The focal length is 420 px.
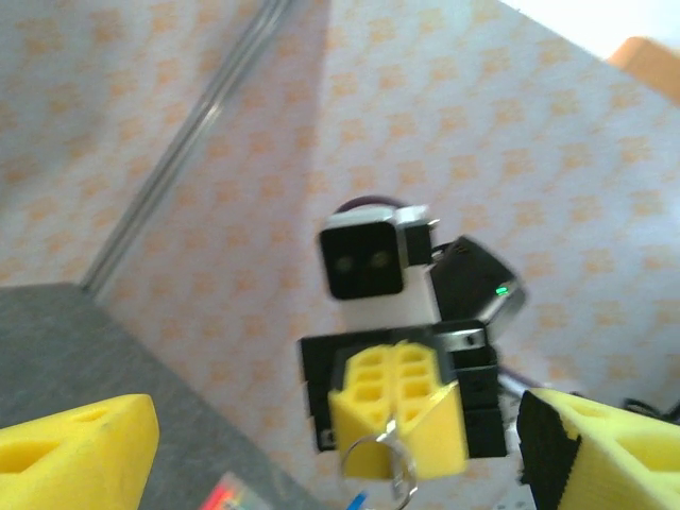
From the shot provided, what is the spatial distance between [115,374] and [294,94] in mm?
619

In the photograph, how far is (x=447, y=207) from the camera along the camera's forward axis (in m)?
0.783

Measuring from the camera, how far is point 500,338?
2.519 feet

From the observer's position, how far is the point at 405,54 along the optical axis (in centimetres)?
79.2

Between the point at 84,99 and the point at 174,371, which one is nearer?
the point at 84,99

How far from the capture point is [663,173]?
0.705m

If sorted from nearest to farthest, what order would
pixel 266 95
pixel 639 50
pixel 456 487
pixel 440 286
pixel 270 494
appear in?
pixel 440 286 → pixel 270 494 → pixel 456 487 → pixel 266 95 → pixel 639 50

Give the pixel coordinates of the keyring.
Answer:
[372,457]

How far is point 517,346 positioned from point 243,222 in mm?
581

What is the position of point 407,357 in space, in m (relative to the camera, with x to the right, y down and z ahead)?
(0.033, 0.046, 0.189)

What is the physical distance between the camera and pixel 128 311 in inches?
35.95

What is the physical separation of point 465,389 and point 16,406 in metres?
0.601

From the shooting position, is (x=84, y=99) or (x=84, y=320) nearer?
(x=84, y=99)

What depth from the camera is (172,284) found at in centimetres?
89.1

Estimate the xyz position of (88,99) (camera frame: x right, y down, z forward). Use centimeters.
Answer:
(-37.6, -23.9, 63.2)

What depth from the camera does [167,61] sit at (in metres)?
0.709

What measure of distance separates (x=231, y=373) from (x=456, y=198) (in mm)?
572

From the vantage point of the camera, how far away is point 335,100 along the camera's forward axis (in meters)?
0.821
